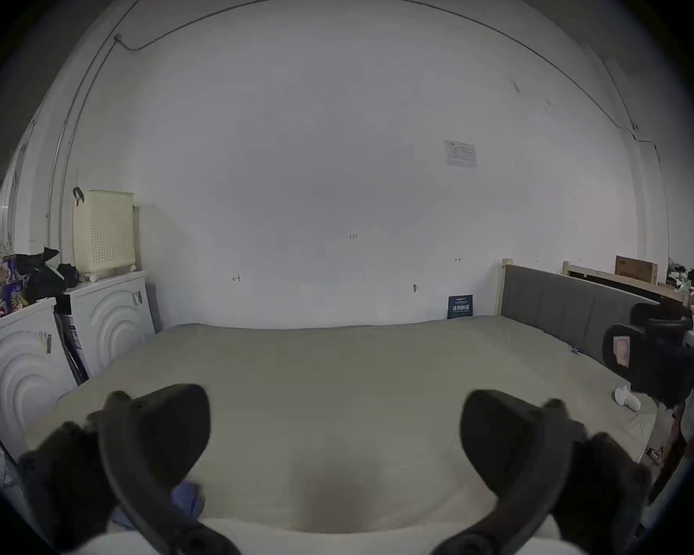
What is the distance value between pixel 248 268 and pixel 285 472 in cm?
100.2

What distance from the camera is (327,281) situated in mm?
1162

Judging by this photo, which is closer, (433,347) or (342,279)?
(433,347)

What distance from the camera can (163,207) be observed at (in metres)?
1.020

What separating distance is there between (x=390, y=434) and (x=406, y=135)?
4.416ft

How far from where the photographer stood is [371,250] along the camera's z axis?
1156 millimetres

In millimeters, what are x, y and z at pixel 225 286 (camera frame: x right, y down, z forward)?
(-676, 47, 1126)

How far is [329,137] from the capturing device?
104.4 centimetres

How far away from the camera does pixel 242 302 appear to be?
3.756 feet

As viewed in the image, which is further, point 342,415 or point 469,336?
point 469,336

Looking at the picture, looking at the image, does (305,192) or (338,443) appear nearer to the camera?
(338,443)

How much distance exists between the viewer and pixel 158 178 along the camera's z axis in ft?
3.221

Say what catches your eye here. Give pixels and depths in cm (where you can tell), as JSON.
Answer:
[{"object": "sheet", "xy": [329, 370], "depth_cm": 72.7}, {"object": "folded shirt", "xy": [188, 499]}]

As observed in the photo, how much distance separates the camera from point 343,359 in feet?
2.639

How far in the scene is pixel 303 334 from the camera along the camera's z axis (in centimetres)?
104.4

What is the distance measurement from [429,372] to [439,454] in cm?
34.1

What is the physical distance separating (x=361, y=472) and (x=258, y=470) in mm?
209

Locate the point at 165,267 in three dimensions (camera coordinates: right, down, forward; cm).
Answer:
(-111.3, -7.3, 107.8)
